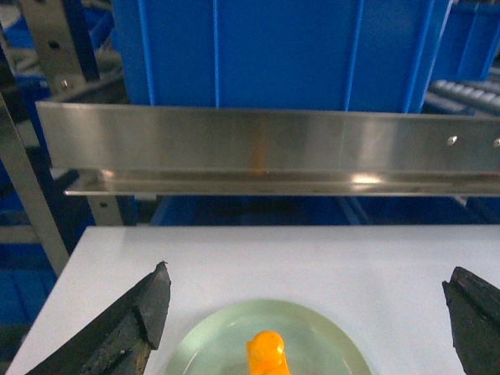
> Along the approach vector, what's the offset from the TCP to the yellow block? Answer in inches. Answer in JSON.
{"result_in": 3.3}
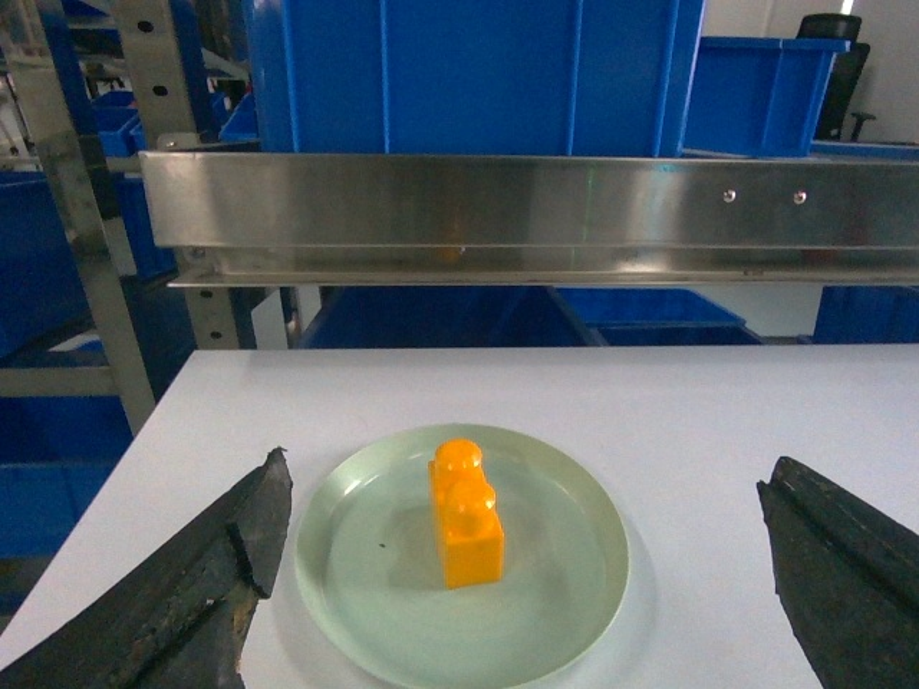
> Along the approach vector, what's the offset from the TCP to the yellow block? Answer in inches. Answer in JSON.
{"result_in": 5.1}
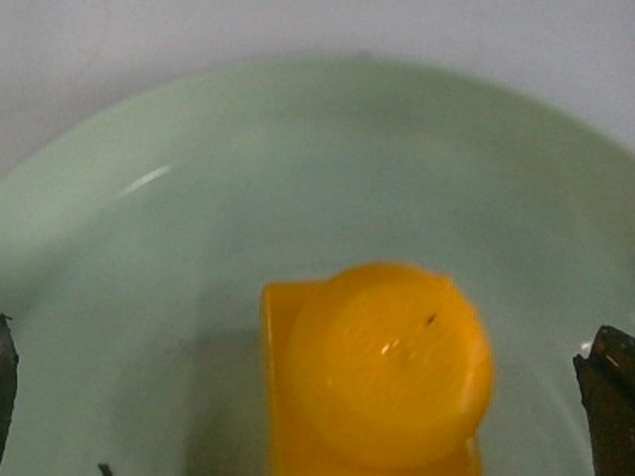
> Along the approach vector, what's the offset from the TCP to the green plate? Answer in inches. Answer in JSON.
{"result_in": 1.6}
